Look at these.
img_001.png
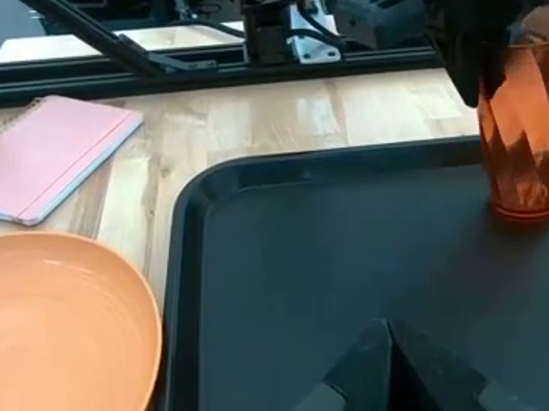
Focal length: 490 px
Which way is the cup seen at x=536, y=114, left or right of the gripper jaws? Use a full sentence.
To line up with the cup seen at x=536, y=114, the gripper must shift right.
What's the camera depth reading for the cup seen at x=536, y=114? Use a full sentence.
The cup seen at x=536, y=114 sits 13.9 inches from the camera.
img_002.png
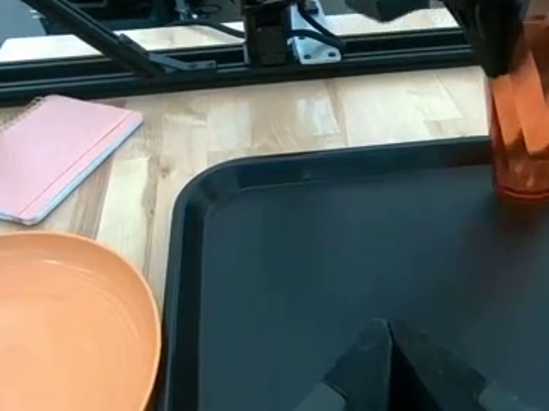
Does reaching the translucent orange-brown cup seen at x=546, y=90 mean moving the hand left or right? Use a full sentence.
With the gripper as reference, the translucent orange-brown cup seen at x=546, y=90 sits to the right.
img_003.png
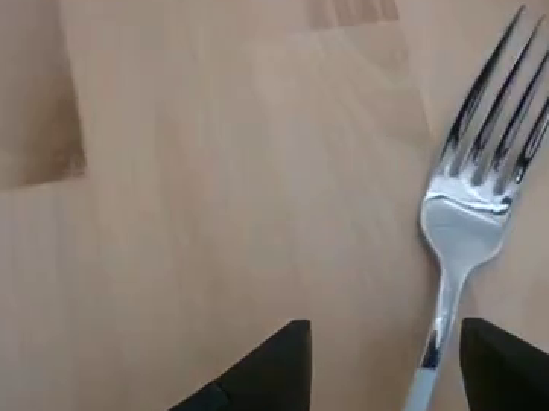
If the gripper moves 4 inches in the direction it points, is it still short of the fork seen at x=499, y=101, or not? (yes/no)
no
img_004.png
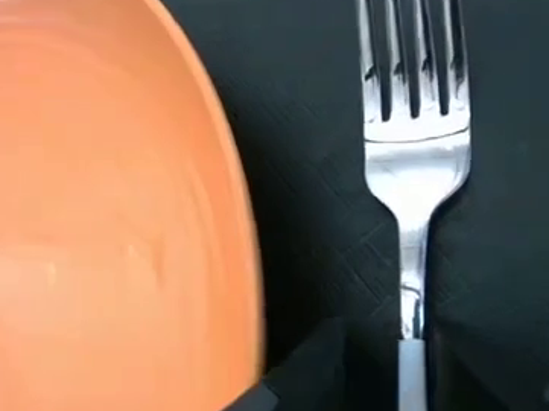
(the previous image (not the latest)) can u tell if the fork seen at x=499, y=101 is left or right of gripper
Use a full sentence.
Compared with the jaws, the fork seen at x=499, y=101 is off to the right.
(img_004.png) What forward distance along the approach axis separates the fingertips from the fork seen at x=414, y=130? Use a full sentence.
The forward offset of the fork seen at x=414, y=130 from the gripper's fingertips along the gripper's pointing direction is 1.0 inches.
